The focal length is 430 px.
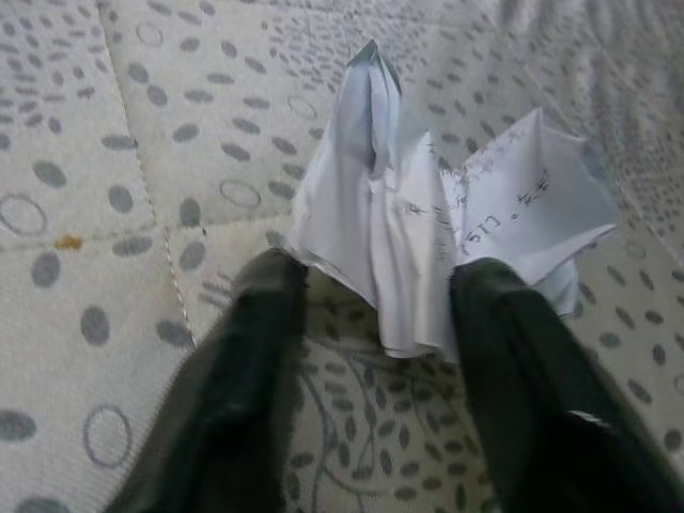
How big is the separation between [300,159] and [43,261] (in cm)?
7.3

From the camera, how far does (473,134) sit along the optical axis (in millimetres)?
177

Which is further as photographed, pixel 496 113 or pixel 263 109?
pixel 496 113

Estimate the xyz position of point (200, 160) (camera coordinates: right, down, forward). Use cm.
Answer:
(-4.1, -2.6, 11.9)

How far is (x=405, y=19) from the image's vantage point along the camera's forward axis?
0.205 metres

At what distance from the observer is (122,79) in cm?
12.5

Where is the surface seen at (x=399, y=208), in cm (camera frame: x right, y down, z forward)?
(1.3, -1.1, 10.6)

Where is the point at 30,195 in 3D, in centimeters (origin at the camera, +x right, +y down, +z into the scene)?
(-7.3, -1.4, 9.8)

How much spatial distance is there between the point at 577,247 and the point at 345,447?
0.247ft

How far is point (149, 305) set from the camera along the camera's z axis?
3.74 inches

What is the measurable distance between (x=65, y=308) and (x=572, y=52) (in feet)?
0.965

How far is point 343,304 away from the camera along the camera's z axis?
0.358 feet

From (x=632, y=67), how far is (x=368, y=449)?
1.046 feet

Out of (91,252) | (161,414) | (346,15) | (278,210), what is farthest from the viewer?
(346,15)

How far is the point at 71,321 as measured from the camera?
8.8cm

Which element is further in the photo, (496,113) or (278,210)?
(496,113)

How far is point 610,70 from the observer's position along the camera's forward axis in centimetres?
27.4

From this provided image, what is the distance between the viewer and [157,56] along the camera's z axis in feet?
0.442

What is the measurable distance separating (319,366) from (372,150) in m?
0.057

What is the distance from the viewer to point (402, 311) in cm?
10.1

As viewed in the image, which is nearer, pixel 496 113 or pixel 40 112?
pixel 40 112

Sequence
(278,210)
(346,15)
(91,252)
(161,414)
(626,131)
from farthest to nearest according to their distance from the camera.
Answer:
1. (626,131)
2. (346,15)
3. (278,210)
4. (91,252)
5. (161,414)

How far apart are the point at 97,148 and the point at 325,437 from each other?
9.2 centimetres
